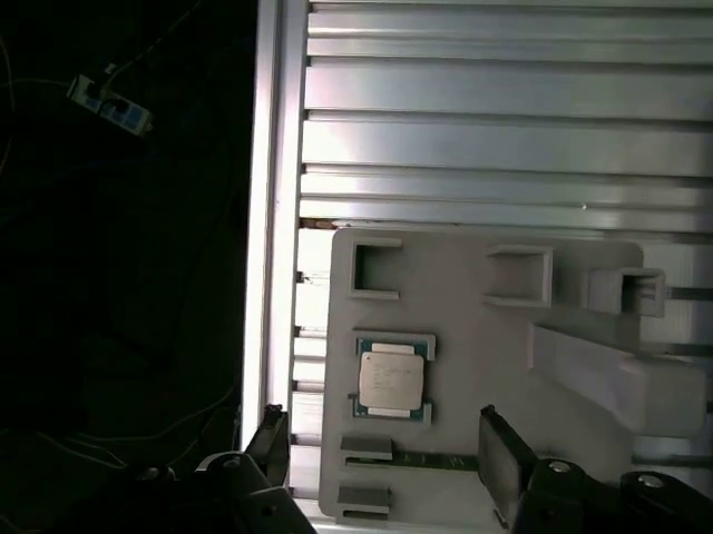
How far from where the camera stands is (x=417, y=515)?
314 millimetres

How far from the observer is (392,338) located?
30.5cm

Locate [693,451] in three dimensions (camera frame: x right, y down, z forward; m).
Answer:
(0.239, 0.124, 0.308)

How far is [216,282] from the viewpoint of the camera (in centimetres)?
115.8

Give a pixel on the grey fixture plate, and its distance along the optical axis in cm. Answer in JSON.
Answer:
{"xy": [468, 334], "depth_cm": 30.9}

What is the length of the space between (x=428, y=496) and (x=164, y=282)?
1.026 metres

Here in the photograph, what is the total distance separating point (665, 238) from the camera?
1.014ft

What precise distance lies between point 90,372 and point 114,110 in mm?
705

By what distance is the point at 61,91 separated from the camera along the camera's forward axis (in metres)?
1.176

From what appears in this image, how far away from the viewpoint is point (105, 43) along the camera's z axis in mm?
1171

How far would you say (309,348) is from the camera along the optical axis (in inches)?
12.72

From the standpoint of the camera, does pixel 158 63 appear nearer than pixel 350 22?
No

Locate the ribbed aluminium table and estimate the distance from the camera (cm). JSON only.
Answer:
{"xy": [501, 145], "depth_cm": 31.5}

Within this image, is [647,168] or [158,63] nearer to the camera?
[647,168]

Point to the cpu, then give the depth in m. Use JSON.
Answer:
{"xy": [390, 378], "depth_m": 0.301}

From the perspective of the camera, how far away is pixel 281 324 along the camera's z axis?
325 millimetres

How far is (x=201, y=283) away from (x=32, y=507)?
0.783 m

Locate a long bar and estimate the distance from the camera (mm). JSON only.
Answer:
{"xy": [613, 373], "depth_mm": 188}

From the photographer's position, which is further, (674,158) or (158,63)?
(158,63)

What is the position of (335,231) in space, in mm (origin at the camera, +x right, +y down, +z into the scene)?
(-13, -31, 318)

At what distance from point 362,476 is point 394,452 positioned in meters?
0.031
